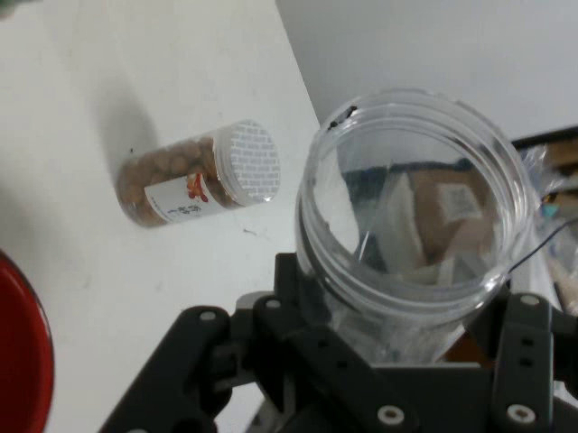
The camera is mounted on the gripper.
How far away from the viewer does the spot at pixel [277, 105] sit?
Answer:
68.9 centimeters
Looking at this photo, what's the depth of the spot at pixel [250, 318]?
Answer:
14.7 centimeters
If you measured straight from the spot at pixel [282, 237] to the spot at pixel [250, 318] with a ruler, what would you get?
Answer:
49.2 centimeters
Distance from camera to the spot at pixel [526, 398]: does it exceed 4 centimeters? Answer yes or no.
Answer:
Yes
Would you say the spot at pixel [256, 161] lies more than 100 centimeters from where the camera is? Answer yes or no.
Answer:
No
